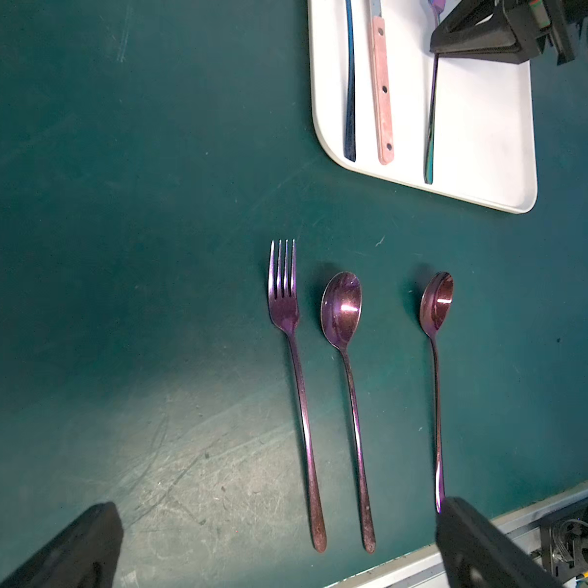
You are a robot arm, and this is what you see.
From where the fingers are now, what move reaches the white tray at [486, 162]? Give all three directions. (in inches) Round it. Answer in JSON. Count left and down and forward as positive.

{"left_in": -9, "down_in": -2, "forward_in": 12}

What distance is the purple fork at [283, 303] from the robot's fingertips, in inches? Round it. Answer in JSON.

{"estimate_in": 6}

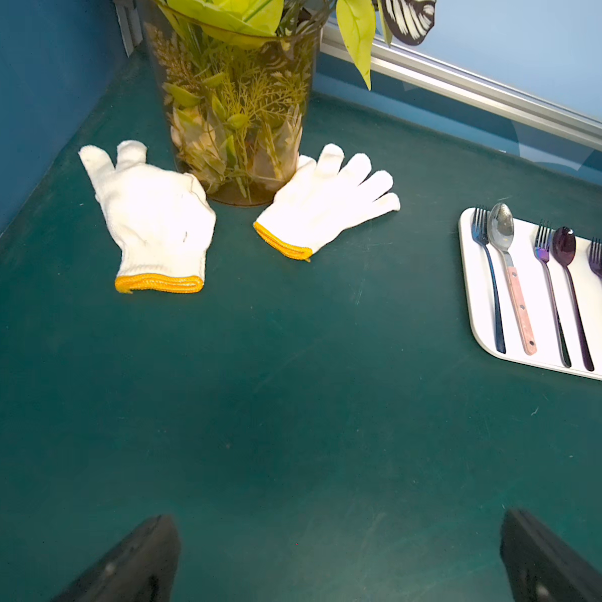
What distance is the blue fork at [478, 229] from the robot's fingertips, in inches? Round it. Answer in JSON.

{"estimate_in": 17}

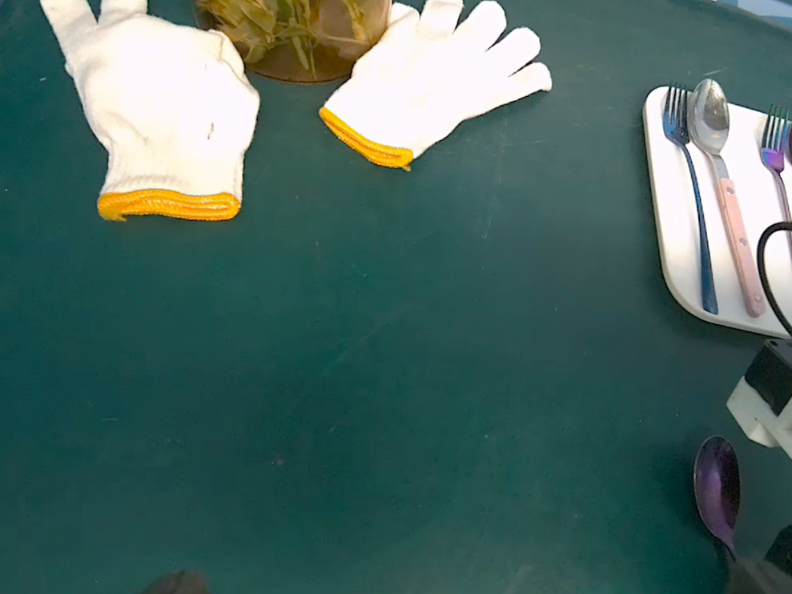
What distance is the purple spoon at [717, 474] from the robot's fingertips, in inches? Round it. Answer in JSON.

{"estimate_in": 10}

